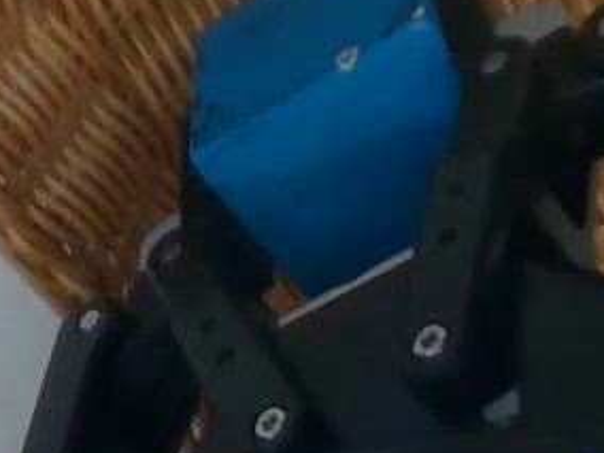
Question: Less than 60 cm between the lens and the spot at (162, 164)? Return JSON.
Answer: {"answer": true}

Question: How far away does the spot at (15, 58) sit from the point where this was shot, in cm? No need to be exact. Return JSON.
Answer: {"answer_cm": 30}

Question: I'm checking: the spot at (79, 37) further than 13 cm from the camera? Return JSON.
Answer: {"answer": true}

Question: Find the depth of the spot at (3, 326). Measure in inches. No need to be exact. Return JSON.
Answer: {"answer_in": 15}

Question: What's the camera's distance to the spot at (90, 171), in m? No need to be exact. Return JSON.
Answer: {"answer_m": 0.31}

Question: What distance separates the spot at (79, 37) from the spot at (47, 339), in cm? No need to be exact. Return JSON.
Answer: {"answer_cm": 11}

